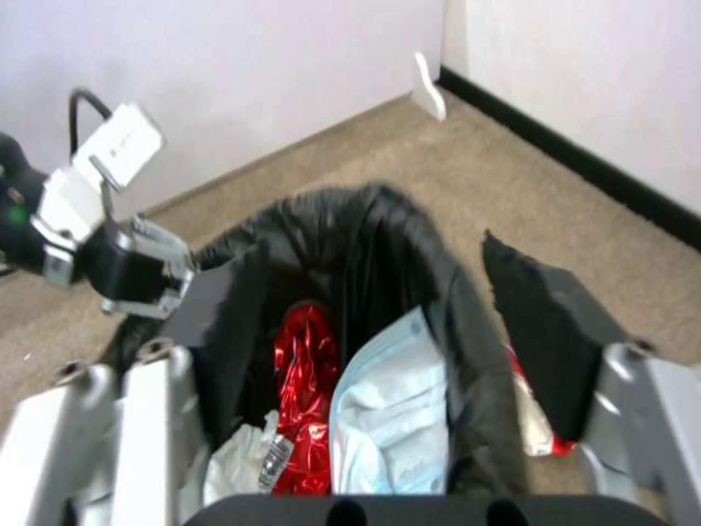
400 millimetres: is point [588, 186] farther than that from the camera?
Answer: yes
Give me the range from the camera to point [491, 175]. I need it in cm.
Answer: 86.7 centimetres
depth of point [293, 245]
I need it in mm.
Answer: 264 millimetres
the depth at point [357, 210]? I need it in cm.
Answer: 23.7 centimetres
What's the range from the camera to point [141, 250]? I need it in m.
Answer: 0.232 metres
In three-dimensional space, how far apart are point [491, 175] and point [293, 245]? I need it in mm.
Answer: 731 millimetres
